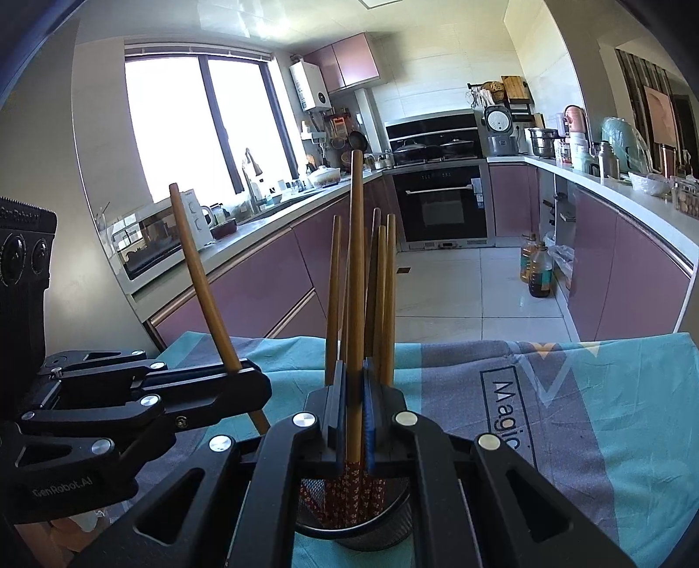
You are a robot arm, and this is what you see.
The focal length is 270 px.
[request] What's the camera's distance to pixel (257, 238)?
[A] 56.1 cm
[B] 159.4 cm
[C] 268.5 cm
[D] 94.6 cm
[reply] D
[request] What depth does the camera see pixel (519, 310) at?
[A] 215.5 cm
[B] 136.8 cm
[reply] B
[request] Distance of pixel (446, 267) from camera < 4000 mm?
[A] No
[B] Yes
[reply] B
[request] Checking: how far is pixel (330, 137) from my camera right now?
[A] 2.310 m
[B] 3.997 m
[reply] A
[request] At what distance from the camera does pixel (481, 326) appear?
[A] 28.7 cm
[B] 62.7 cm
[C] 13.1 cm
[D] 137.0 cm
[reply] D
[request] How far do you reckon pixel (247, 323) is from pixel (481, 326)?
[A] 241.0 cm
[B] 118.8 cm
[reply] B
